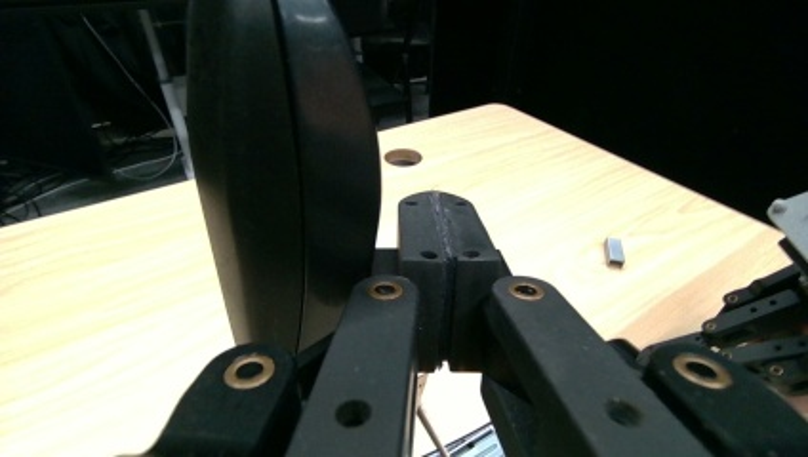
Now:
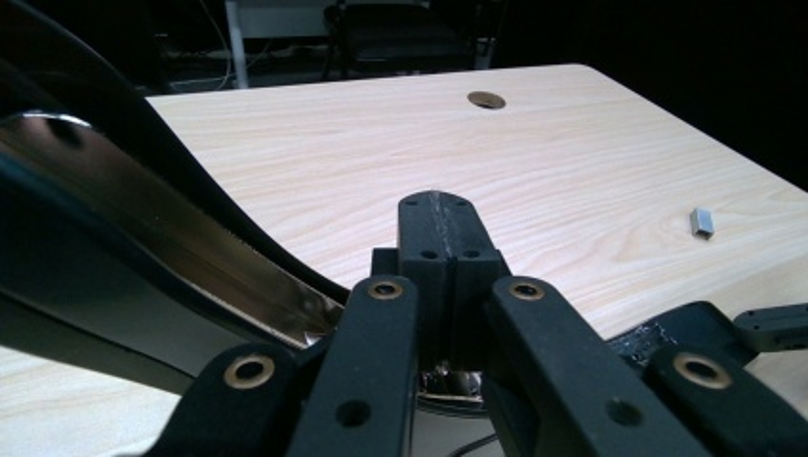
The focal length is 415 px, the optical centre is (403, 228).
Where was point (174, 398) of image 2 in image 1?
out of view
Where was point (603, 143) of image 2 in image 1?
[518, 183]
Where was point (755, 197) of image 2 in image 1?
[665, 213]
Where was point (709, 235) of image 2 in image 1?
[621, 263]
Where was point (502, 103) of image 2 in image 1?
[419, 158]
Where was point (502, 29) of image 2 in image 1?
[433, 71]
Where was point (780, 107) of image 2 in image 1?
[693, 109]
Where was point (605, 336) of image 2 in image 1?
hidden
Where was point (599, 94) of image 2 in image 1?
[514, 131]
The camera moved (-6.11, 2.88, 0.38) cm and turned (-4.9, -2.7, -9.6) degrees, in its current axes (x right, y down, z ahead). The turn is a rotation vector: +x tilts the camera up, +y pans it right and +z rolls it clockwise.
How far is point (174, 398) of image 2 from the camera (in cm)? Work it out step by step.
Match in image 1: out of view, so can't triangulate
Depth ~ 22.0 cm
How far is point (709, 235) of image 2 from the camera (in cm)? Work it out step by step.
Match in image 1: (621, 263)
Lens distortion: small
Without the rotation = (621, 263) rotated by (4.9, 2.7, 9.6) degrees = (639, 266)
Parallax in x = 639 - 709 = -70 px
Pixels from centre = 639 - 403 = 236 px
Depth = (focal length * move right - pixels from centre * move ahead) / parallax = (415 * (-6.11) - 236 * 0.38) / (-70) = (-2535.65 - 89.68) / (-70) = -2625.33 / (-70) = 37.5 cm
